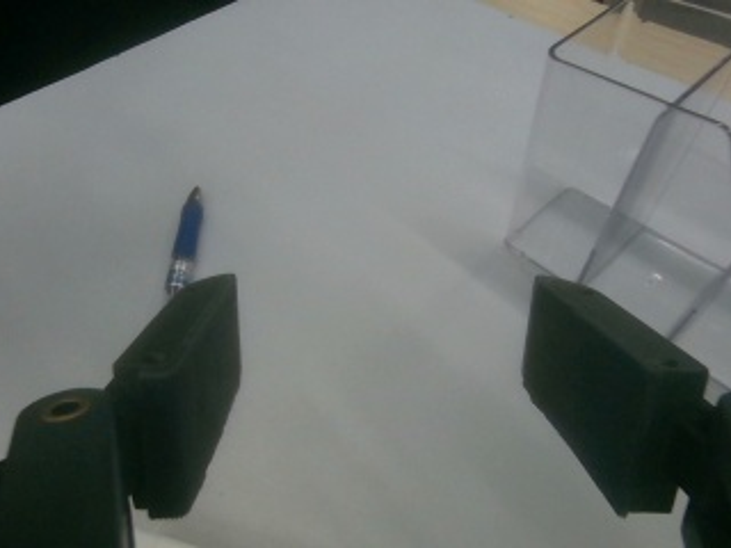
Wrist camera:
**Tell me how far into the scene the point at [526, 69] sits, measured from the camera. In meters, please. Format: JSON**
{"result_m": 0.344}

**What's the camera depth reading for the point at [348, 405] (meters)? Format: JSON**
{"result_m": 0.207}

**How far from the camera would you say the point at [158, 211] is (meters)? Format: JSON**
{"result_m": 0.282}

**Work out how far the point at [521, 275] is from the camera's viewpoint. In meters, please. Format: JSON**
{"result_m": 0.242}

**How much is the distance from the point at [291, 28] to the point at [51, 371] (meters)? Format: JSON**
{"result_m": 0.312}

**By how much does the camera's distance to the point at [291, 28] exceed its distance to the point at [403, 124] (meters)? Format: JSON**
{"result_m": 0.081}

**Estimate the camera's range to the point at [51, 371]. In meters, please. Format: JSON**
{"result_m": 0.222}

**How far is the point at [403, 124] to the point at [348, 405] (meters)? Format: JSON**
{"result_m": 0.188}

